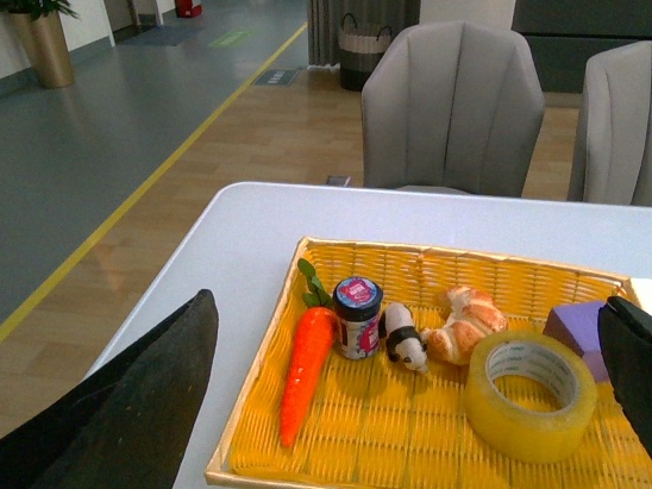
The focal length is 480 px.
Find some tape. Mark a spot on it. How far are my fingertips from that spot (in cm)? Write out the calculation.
Where the fingertips would meet: pixel (401, 310), depth ≈ 10.2 cm
Tape: pixel (515, 431), depth ≈ 39.5 cm
Forward = object depth - fingertip depth = 39.5 - 10.2 = 29.3 cm
Right of the fingertips ≈ 12.2 cm
Down from the fingertips ≈ 16.4 cm
Straight-line distance = √(forward² + right² + down²) = √(29.3² + 12.2² + 16.4²) = 35.7 cm
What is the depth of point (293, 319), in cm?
49.8
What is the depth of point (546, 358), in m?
0.46
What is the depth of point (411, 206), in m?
0.80
